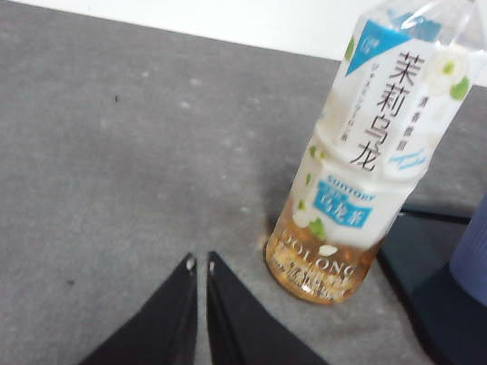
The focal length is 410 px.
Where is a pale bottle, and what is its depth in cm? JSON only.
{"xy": [360, 148], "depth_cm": 21.0}
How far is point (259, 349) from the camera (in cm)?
7.3
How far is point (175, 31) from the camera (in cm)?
69.6
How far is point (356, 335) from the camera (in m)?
0.258
